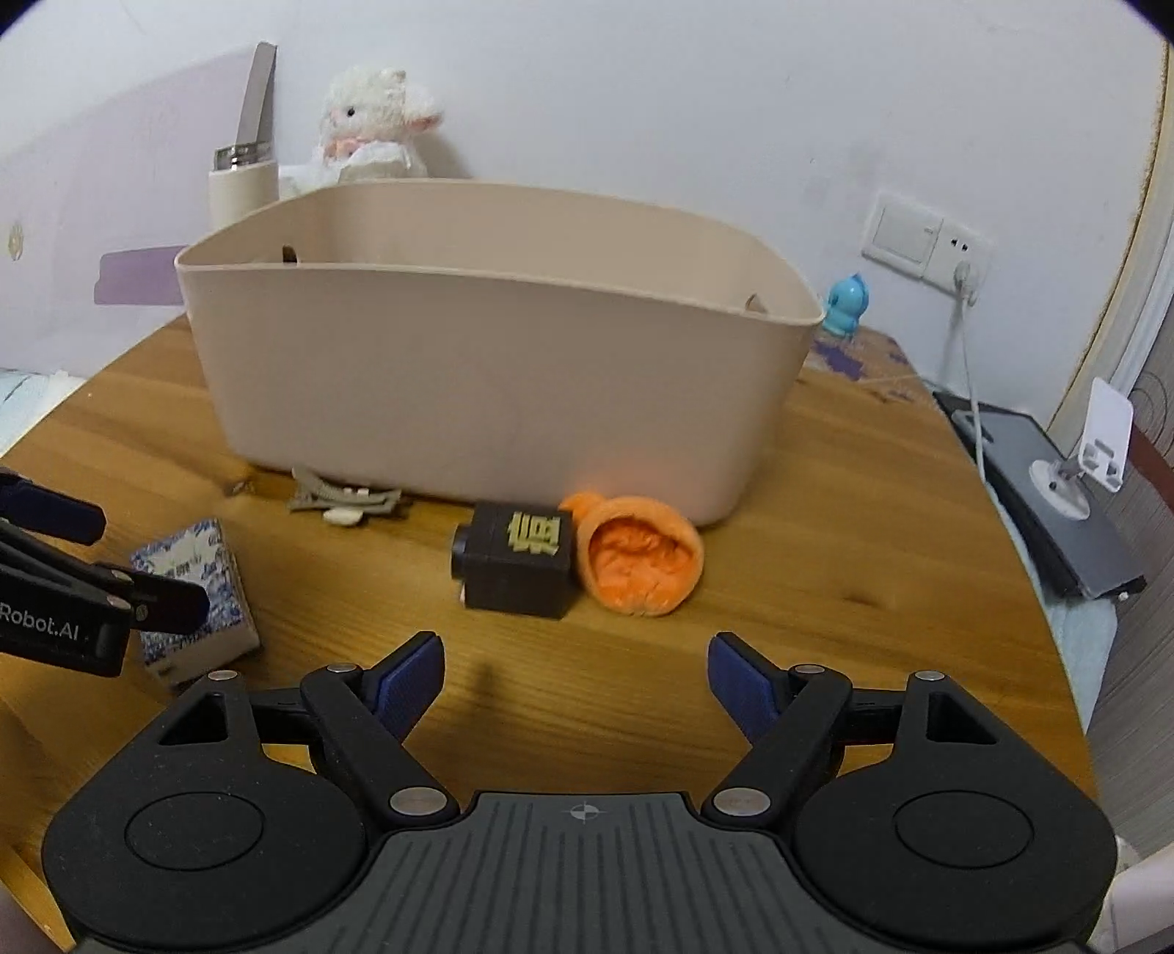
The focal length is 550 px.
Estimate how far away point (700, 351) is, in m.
0.19
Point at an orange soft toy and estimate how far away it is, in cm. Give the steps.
Position in the image: (637, 555)
Edges: (625, 613), (634, 497)
Size in pixels = sqrt((634 - 625)^2 + (613 - 497)^2) = 116 px
Actual size ≈ 4.8 cm
Depth = focal length * actual size / size in pixels = 550 * 4.8 / 116 = 22.8 cm
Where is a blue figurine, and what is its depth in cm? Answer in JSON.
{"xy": [850, 293], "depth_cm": 50.1}
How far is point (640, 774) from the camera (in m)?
0.17
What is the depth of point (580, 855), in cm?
4.9
